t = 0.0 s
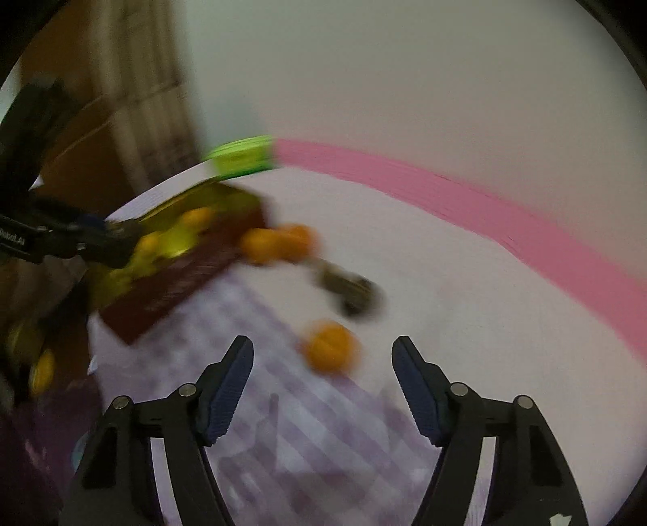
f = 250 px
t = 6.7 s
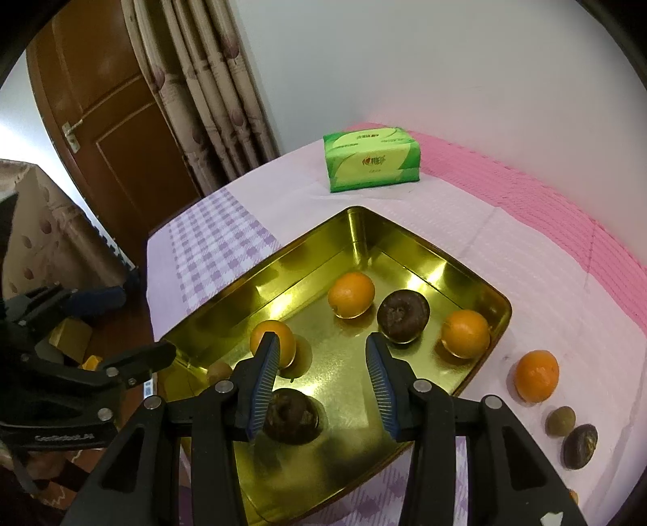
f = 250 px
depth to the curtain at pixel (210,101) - 79.2 centimeters
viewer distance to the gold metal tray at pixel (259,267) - 21.0 centimeters
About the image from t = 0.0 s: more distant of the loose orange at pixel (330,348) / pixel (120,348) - pixel (120,348)
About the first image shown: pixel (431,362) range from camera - 17.2 centimeters
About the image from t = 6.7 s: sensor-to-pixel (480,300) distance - 16.0 centimeters
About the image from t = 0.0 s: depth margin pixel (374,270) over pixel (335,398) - 8.5 centimeters
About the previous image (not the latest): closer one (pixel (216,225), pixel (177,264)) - pixel (177,264)
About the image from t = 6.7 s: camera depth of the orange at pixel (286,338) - 18.1 centimeters
